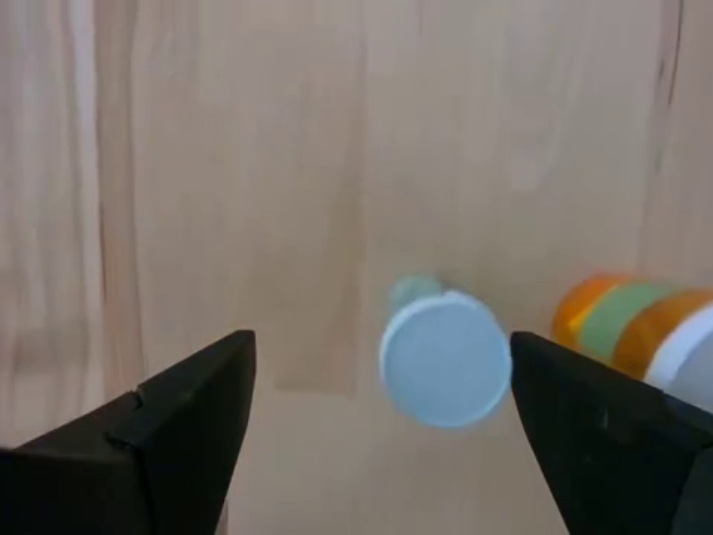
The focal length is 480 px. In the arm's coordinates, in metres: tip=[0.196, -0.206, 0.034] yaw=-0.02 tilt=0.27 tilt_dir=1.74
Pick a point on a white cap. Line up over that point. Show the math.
White cap: pixel (444, 344)
Spot straight below the gripper: (392, 354)
Offset right in the image ~ 0.011 m
Offset up in the image ~ 0.004 m
Image right, in the arm's axes = (cos(yaw), sin(yaw)) = (cos(-0.02), sin(-0.02)) = (1.000, -0.020)
Image up, in the arm's axes = (-sin(yaw), cos(yaw)) = (0.020, 1.000)
Move = offset right * image right + offset up * image up = 0.011 * (1.000, -0.020) + 0.004 * (0.020, 1.000) = (0.011, 0.004) m
Target = tip + move = (0.196, -0.206) + (0.011, 0.004) = (0.207, -0.202) m
Length of the move = sqrt(0.011**2 + 0.004**2) = 0.012 m
Lined up already (within 0.02 m)? 0.012 < 0.02, so yes
